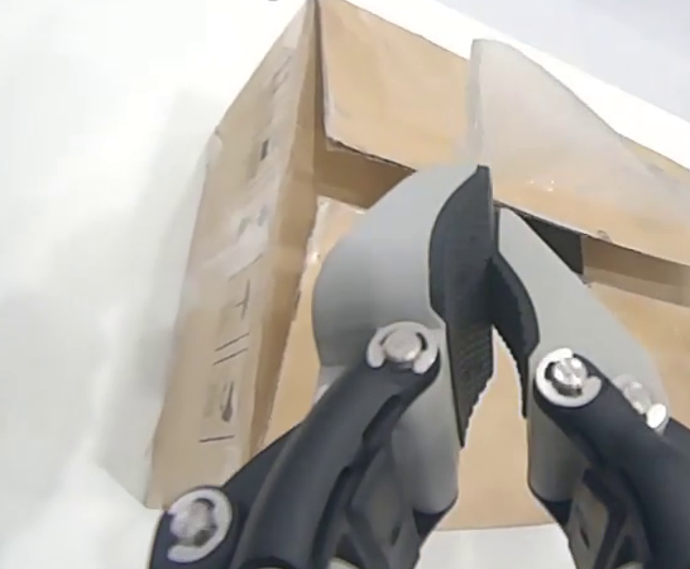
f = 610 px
How much deeper does the spot at pixel (613, 22) sit in the image than the spot at pixel (72, 10)?

approximately 137.3 centimetres

Which is the far one, the spot at pixel (129, 101) or the spot at pixel (284, 363)?

the spot at pixel (129, 101)

Tell me how far into the scene the spot at pixel (617, 420) sits, measured from the camera.

approximately 7.8 centimetres

Next, the distance between the spot at pixel (129, 101) and the spot at pixel (114, 129).

approximately 2.3 centimetres

Please determine how far apart the spot at pixel (164, 85) and the spot at pixel (284, 363) are.

approximately 27.5 centimetres

Checking: how far is the spot at pixel (114, 129) from my camera right now?

approximately 40.2 centimetres

